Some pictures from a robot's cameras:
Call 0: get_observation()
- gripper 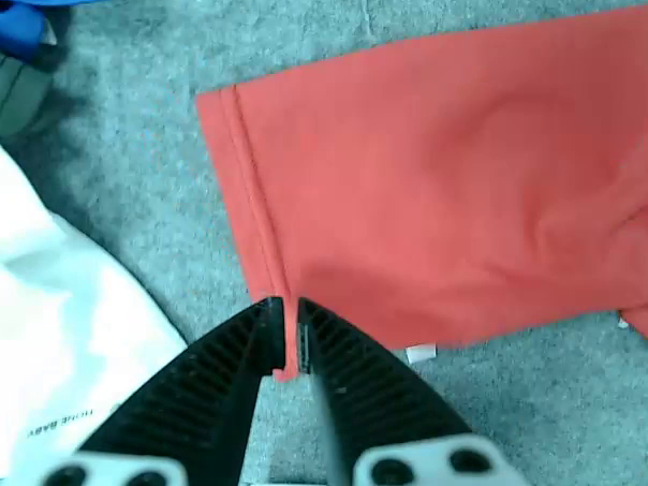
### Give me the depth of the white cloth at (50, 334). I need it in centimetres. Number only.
22.3

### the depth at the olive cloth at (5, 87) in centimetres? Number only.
18.7

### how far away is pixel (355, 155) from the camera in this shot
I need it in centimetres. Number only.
21.9

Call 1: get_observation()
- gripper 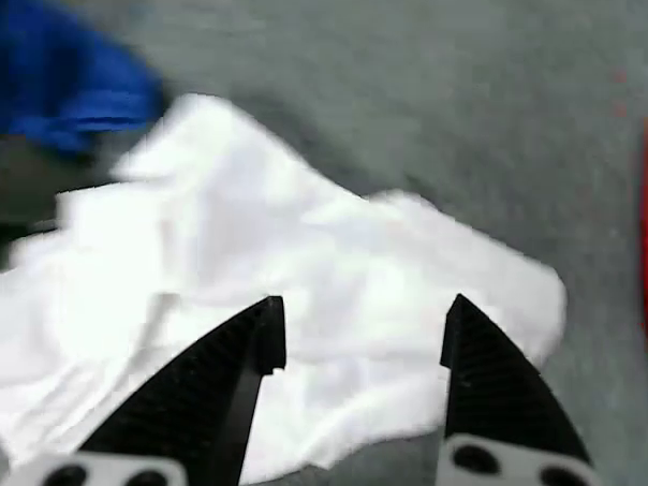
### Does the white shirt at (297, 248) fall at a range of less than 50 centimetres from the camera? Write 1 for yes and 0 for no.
1

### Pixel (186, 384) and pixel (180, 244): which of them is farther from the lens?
pixel (180, 244)

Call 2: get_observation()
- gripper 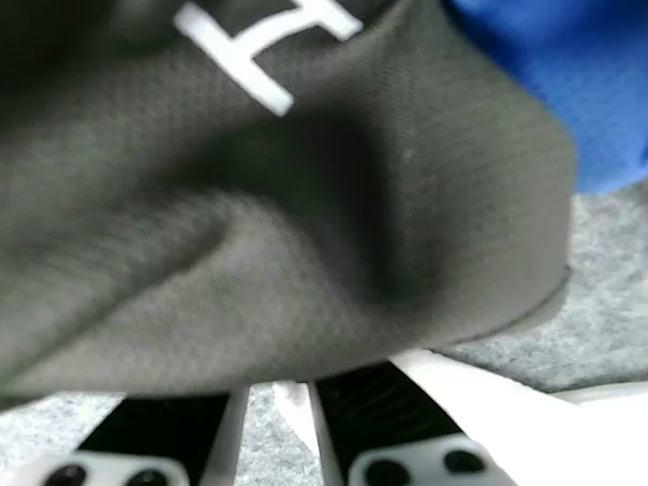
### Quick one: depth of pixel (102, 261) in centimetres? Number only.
6.0

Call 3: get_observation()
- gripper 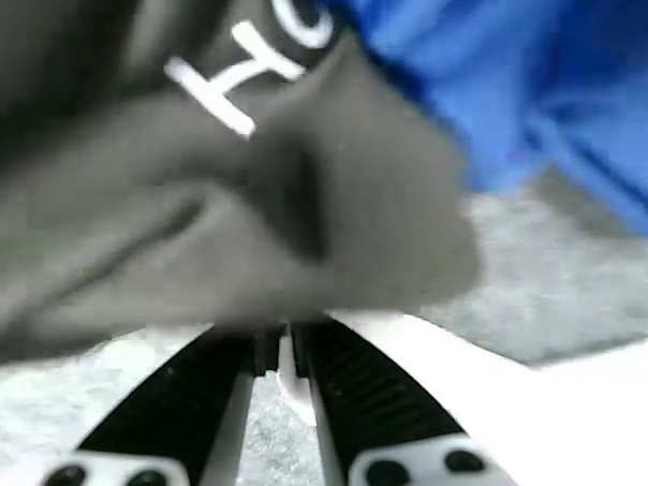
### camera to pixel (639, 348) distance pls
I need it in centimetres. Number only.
14.8

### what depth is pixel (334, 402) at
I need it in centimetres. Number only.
9.2

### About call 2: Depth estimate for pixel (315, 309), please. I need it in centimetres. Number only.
6.7

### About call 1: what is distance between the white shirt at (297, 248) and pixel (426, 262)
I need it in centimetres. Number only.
7.8

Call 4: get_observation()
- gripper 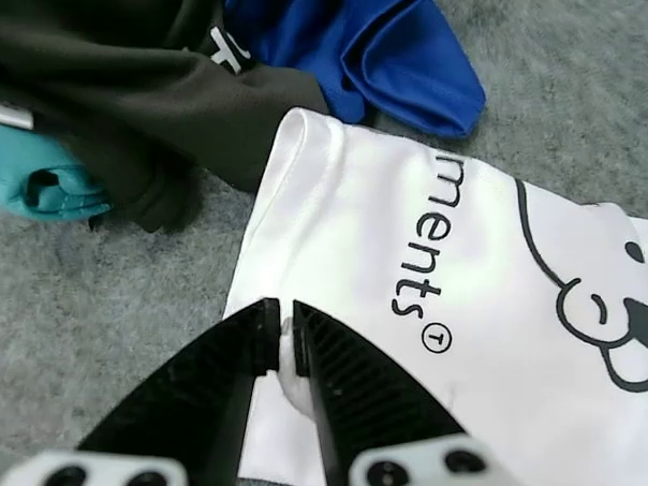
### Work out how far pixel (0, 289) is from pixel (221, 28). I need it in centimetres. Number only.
13.5

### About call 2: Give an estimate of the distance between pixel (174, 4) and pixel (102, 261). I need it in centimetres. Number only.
3.5

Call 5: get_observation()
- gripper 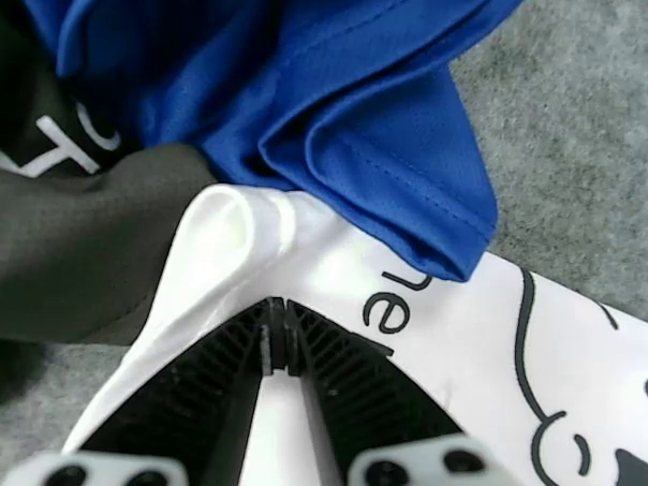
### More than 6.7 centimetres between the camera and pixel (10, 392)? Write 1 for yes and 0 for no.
1

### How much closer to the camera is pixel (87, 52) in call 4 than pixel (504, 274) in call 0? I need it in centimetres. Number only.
8.6

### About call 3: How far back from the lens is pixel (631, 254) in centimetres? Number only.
13.5

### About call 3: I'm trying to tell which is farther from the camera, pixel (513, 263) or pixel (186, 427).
pixel (513, 263)

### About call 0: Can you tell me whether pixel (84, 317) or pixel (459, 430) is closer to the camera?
pixel (459, 430)

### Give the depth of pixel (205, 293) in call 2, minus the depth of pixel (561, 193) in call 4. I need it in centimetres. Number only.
-13.9

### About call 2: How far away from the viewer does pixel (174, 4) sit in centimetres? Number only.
6.4

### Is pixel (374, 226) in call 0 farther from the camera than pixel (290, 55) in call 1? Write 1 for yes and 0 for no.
0

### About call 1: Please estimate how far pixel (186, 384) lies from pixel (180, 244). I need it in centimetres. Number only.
20.0

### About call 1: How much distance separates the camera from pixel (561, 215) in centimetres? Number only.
30.5

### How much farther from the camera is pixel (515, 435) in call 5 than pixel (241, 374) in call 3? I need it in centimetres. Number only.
3.5

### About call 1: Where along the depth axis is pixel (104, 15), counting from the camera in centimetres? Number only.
27.7

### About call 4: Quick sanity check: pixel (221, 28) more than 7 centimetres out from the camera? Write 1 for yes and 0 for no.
1

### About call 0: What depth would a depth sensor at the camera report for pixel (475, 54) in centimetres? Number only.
20.9

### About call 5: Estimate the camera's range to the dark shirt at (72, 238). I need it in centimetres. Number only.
10.0

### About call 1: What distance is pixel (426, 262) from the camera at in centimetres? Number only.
29.6

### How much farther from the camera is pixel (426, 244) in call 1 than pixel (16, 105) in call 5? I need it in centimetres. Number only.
20.1

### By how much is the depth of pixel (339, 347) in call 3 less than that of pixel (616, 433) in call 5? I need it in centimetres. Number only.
3.0

